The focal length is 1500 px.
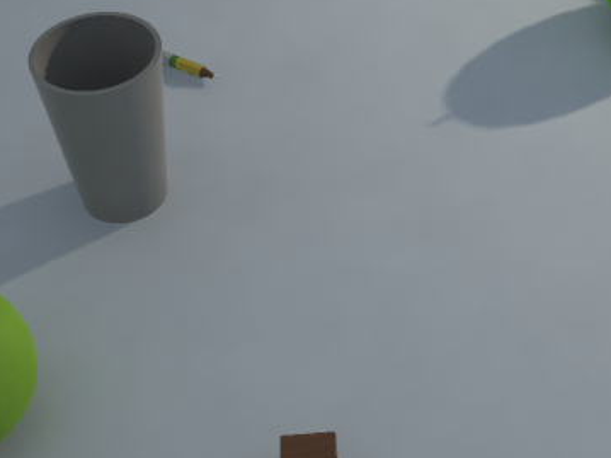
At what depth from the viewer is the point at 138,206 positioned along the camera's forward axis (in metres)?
0.81

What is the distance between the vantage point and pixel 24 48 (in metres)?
0.93

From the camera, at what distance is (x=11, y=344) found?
0.68m

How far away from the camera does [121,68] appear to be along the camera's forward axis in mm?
803
